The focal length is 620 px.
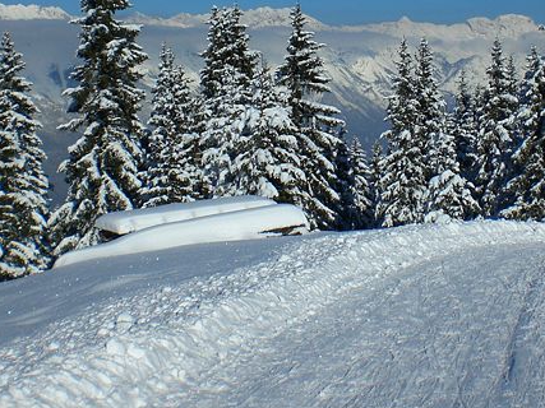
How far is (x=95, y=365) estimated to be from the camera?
23.7ft

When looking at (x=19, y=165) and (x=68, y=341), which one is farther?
(x=19, y=165)

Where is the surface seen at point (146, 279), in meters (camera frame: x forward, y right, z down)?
(11.54, -2.21, 1.32)

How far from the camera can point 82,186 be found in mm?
25395

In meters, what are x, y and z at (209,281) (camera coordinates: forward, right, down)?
(10.60, -1.00, 1.25)

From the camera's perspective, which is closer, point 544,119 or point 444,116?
point 544,119

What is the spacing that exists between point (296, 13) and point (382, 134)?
7662 mm

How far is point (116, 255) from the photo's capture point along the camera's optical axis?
1567cm

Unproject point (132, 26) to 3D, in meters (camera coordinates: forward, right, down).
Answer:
(25.23, -5.64, -7.22)

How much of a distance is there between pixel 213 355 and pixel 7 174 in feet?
82.9

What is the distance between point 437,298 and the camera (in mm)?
9507

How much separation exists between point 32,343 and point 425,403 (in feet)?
15.7

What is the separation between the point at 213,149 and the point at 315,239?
49.4 feet

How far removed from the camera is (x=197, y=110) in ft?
119

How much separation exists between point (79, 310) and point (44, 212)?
2608cm

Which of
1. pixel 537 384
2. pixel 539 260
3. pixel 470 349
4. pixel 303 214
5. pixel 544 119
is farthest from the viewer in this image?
pixel 544 119

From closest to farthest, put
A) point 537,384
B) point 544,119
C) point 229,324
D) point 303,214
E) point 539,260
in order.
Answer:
point 537,384 < point 229,324 < point 539,260 < point 303,214 < point 544,119

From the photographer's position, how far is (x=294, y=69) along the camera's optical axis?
99.3 ft

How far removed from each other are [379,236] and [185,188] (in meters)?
19.2

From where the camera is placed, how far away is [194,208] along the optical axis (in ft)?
60.2

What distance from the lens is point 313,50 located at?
30.1 m

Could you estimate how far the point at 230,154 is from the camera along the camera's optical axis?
28.1 meters

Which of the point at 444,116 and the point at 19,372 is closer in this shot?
the point at 19,372
